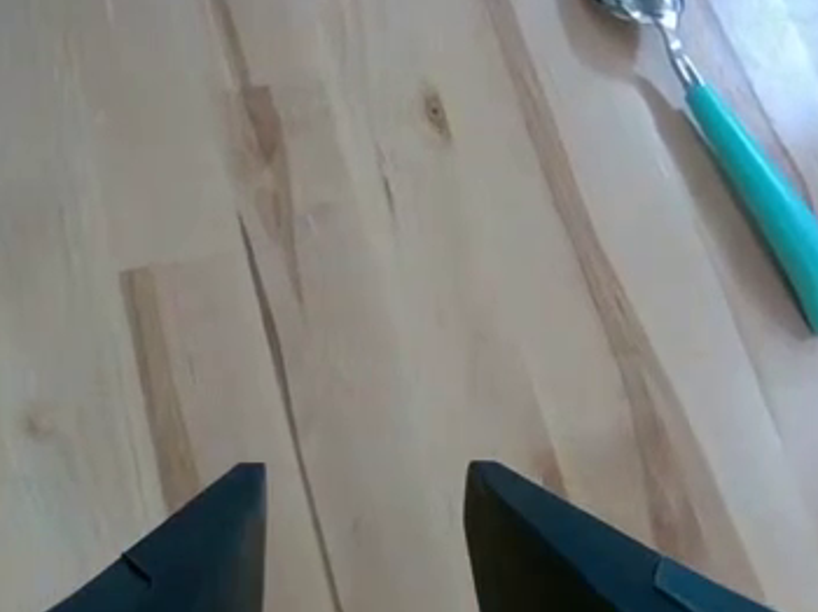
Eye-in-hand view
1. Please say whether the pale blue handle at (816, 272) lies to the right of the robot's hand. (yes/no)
yes
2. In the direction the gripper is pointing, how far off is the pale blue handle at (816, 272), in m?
The pale blue handle at (816, 272) is 0.184 meters ahead.
